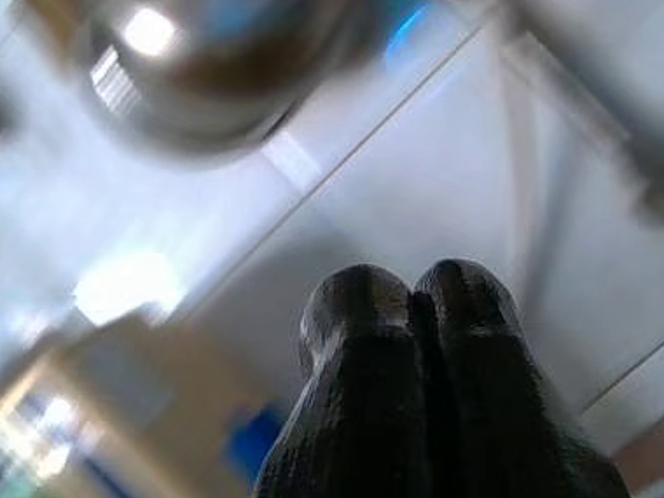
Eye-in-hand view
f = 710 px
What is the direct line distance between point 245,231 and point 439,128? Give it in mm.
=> 158 millimeters.
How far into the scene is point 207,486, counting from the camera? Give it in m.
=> 0.336 meters.
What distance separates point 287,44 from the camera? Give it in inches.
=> 15.1 inches.
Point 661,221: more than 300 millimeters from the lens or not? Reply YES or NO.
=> YES.
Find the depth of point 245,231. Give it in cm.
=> 51.5 centimeters.
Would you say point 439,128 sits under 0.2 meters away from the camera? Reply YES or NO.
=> NO.
